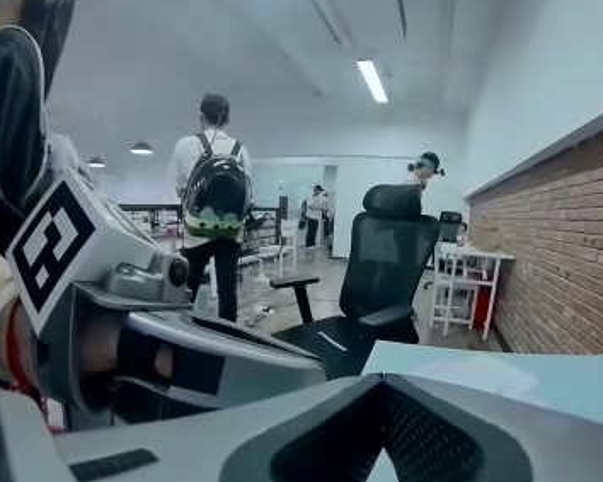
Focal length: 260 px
Which of pixel x=484, y=147 or pixel x=511, y=166 is the shorter distance from the camera?
Answer: pixel x=511, y=166
Which of pixel x=230, y=390 or pixel x=368, y=131 is the shorter distance from the camera?
Answer: pixel x=230, y=390
How much more distant from the viewpoint is pixel x=254, y=135 than pixel x=315, y=87? Report lengths in m. Leave out the unit.
Answer: 0.72
